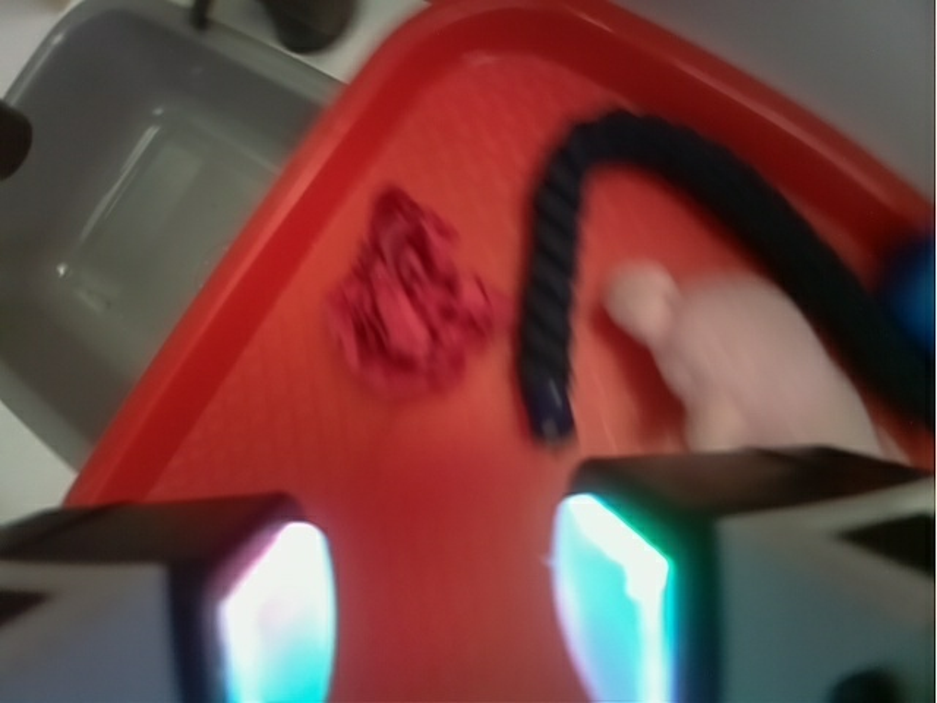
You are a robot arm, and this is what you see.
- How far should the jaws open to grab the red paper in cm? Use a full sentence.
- To fit around the red paper, the fingers should spread 4.8 cm.
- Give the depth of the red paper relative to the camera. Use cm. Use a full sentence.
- The image puts the red paper at a depth of 15.0 cm.
